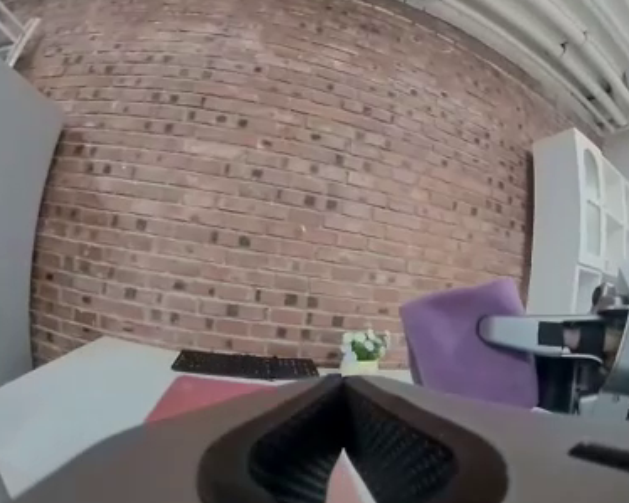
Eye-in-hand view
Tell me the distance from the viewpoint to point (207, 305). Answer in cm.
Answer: 82.4 cm
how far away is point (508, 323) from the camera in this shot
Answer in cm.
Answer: 18.3 cm
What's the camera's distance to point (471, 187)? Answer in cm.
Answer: 101.8 cm
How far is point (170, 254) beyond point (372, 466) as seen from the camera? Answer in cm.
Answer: 72.8 cm
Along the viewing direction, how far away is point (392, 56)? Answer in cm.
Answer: 96.3 cm
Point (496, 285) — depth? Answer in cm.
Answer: 20.6 cm
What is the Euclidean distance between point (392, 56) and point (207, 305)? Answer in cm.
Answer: 129.5 cm
